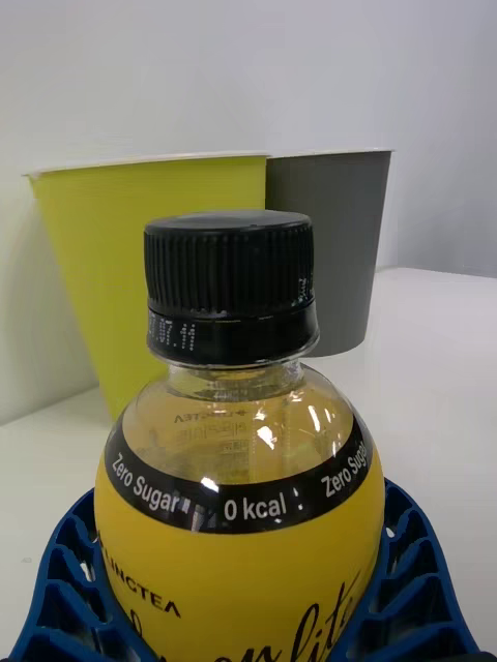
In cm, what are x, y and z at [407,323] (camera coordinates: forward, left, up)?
(57.1, -22.6, 1.4)

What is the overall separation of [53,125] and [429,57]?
0.74m

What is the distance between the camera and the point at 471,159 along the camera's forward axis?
974mm

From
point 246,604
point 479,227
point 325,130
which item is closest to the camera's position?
point 246,604

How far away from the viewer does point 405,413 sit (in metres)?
0.37

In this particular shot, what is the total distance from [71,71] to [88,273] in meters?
0.22

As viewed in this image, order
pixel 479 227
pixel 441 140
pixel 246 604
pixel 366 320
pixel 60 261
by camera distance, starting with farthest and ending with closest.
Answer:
1. pixel 479 227
2. pixel 441 140
3. pixel 366 320
4. pixel 60 261
5. pixel 246 604

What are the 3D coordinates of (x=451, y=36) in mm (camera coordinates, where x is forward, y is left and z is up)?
(801, -407, 590)

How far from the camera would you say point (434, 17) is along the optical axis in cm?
74.8

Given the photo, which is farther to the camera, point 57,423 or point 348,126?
point 348,126

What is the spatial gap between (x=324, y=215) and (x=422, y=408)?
0.697ft

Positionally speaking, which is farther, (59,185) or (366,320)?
(366,320)

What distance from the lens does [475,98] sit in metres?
0.92

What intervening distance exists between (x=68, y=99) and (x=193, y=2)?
0.19 metres

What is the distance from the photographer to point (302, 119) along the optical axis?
23.56 inches

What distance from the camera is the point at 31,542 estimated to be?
268 mm

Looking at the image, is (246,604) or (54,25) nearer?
(246,604)

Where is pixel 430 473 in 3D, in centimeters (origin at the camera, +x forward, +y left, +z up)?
(29.6, -13.4, -10.3)

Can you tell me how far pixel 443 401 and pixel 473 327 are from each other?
0.20 m

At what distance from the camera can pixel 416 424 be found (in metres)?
0.35

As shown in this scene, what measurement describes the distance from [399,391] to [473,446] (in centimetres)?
9.7

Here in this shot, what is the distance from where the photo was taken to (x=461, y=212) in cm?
100.8

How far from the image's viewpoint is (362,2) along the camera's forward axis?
62.4cm
